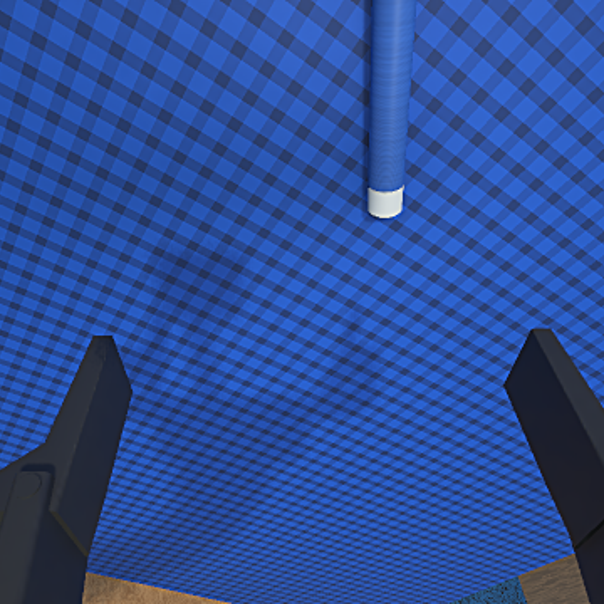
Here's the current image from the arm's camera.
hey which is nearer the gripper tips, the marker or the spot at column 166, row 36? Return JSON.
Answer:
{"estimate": "marker"}
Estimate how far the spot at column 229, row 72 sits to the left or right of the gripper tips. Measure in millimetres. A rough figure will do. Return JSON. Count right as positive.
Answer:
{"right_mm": -31}
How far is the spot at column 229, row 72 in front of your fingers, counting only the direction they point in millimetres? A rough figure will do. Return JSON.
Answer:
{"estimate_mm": 135}
